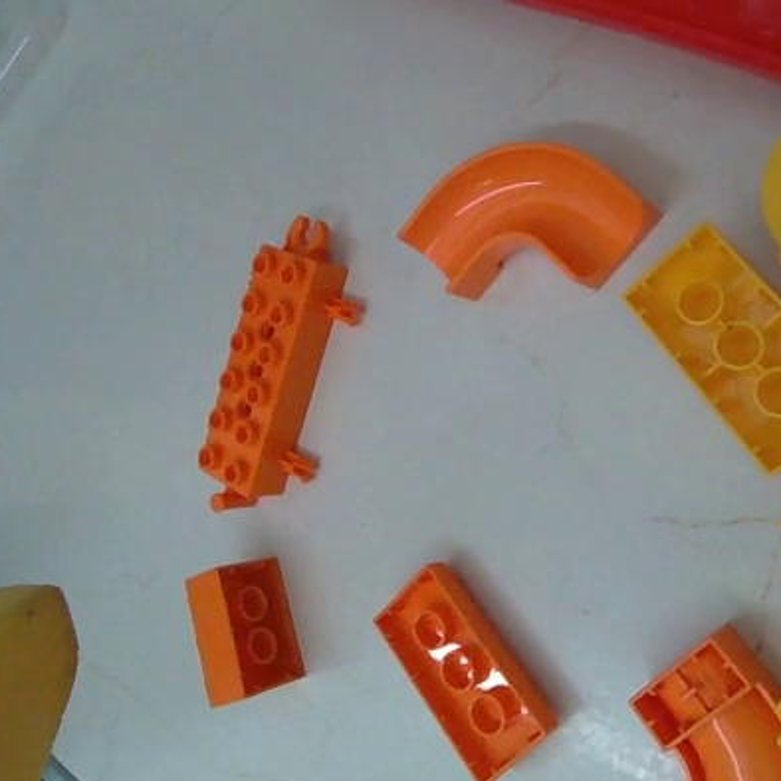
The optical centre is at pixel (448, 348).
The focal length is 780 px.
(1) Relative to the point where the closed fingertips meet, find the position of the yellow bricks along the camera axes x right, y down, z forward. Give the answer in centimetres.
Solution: (7.7, -3.4, 11.0)
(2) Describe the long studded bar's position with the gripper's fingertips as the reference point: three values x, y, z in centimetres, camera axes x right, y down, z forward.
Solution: (-7.1, -2.5, 20.8)
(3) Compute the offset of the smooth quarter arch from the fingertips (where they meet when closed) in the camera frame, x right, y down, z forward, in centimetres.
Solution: (2.5, -7.6, 15.8)
